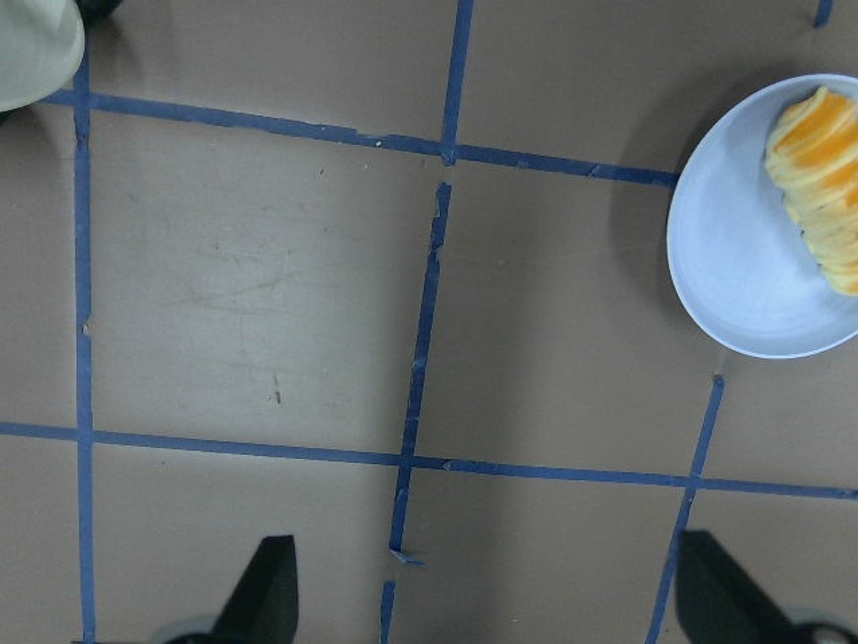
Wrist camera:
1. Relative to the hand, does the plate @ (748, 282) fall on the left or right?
right
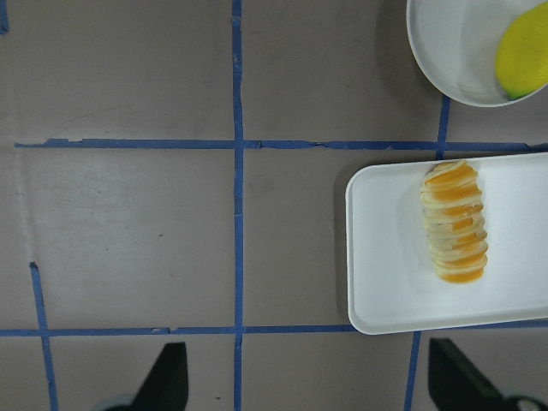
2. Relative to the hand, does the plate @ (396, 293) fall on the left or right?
right
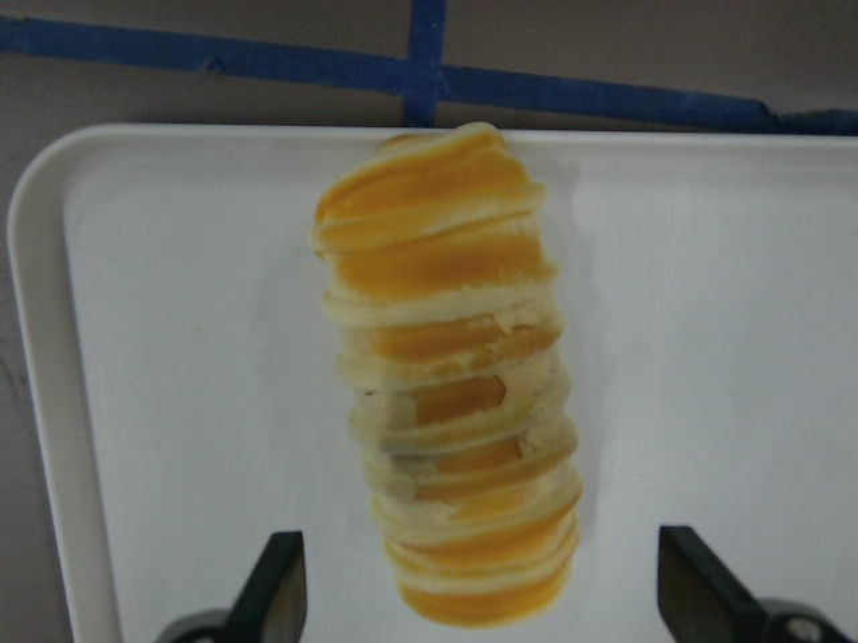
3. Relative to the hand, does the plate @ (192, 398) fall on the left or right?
left
